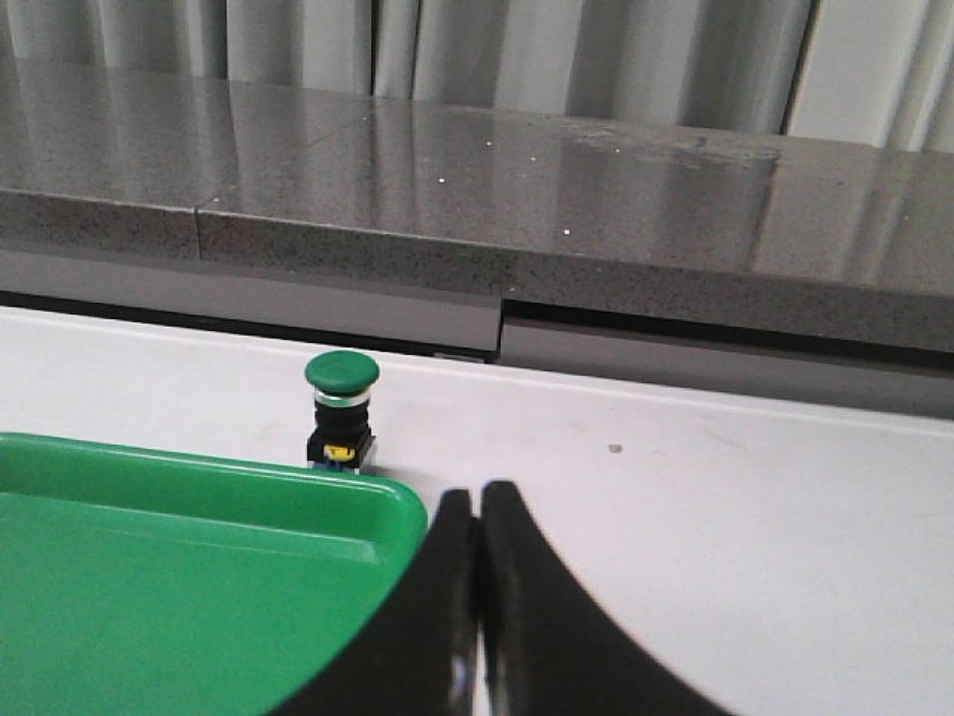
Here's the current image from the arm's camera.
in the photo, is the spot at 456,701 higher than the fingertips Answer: no
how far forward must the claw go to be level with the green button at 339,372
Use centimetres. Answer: roughly 24.9 cm
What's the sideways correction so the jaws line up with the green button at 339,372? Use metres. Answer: left: 0.073 m
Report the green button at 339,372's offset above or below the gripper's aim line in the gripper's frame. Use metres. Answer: down: 0.076 m
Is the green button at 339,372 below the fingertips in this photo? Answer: no
